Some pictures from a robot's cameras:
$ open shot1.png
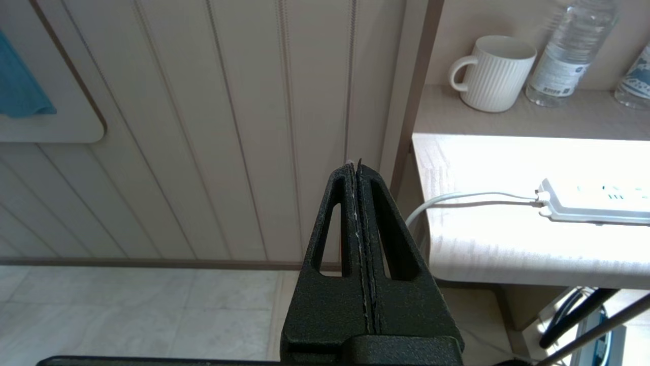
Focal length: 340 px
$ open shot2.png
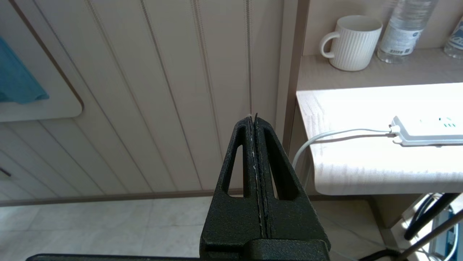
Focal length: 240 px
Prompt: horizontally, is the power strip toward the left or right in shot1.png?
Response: right

